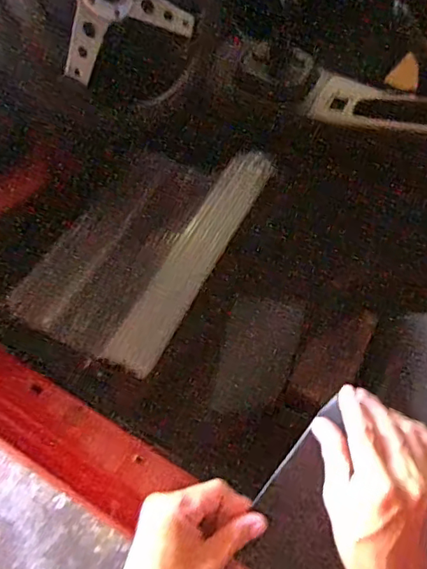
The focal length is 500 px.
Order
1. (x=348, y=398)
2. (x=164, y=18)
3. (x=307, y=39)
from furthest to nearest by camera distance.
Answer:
1. (x=307, y=39)
2. (x=164, y=18)
3. (x=348, y=398)

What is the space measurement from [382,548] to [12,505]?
1350mm

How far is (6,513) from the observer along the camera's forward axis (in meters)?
1.462

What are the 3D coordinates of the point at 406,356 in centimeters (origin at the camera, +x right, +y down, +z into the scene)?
(32.2, 11.7, 83.1)

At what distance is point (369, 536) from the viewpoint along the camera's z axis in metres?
0.345

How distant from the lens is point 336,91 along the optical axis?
972 mm

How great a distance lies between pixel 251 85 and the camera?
101.2 cm

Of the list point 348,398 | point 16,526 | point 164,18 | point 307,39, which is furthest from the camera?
point 16,526

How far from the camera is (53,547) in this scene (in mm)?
1397

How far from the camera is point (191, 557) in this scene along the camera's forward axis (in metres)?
0.370

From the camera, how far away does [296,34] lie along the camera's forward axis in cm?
98.5

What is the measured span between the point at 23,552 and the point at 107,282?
2.517ft

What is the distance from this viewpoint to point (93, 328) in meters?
1.085

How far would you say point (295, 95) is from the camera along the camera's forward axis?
39.34 inches

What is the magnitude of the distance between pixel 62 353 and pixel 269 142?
59.7cm

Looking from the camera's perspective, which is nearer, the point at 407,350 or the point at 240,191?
the point at 407,350

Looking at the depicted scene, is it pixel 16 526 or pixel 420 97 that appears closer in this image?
pixel 420 97

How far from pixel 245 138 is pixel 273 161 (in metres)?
0.086

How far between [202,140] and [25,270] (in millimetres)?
422

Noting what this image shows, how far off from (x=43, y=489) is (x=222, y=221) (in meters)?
0.919

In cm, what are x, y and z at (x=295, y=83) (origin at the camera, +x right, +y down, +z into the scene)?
(17.1, -42.3, 100.3)

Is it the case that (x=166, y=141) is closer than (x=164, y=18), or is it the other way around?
(x=164, y=18)

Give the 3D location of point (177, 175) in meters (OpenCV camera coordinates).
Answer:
(-0.074, -0.231, 1.046)
